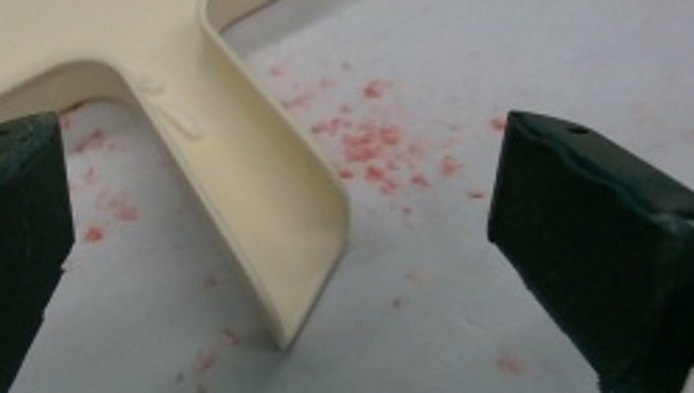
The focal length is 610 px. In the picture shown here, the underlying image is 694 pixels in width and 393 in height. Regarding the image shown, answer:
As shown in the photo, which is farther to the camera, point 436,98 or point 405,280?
point 436,98

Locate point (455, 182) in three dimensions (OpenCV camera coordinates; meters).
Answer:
(0.024, -0.003, 0.145)

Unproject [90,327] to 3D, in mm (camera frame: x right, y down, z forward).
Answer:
(-56, 29, 125)

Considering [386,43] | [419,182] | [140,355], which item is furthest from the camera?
[386,43]

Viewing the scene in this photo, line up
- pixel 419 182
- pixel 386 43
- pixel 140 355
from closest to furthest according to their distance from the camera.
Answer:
1. pixel 140 355
2. pixel 419 182
3. pixel 386 43

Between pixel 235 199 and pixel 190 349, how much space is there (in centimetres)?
3.6

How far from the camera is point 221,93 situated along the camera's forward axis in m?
0.16

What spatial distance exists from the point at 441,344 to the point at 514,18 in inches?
3.66

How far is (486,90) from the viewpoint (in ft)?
0.52

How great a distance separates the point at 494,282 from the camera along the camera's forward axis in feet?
0.44

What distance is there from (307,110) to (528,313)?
0.07m

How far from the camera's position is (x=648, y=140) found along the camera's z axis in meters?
0.15

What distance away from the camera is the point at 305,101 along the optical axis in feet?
0.51

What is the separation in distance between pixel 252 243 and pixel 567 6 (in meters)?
0.11

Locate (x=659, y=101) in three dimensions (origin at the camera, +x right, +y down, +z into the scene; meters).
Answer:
(0.074, -0.023, 0.159)

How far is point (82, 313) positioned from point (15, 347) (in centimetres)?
5.1

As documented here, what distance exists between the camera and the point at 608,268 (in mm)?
80

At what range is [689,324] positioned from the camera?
7.4 centimetres

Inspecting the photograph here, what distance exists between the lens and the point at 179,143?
0.15 metres

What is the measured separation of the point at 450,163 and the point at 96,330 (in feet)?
0.29

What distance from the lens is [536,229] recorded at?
0.09 meters
